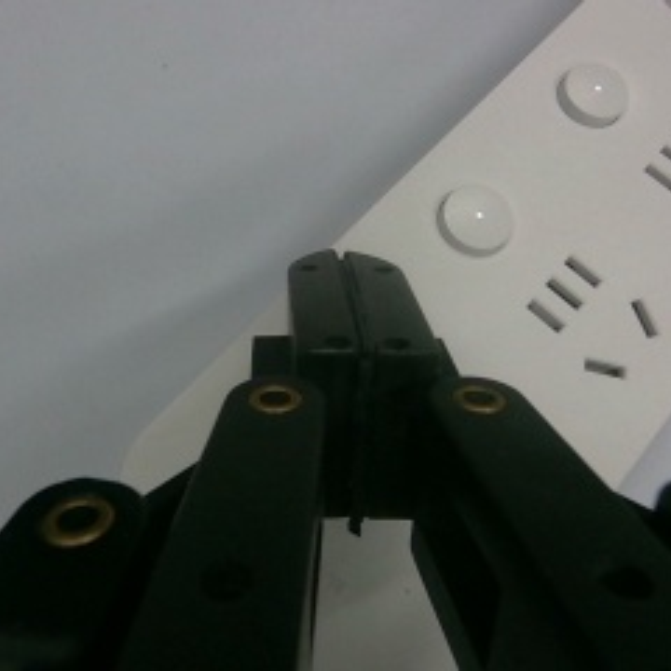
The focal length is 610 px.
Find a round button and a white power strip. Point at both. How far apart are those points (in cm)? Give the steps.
Round button: pixel (594, 96), depth ≈ 12.9 cm
White power strip: pixel (591, 227), depth ≈ 12.1 cm
Gap across the image ≈ 3.0 cm
Depth gap = 12.9 − 12.1 = 0.8 cm
Distance = √(gap across the image² + depth gap²) = √(3.0² + 0.8²) = 3.1 cm
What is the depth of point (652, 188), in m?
0.12
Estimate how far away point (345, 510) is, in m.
0.09
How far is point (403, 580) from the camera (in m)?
0.09
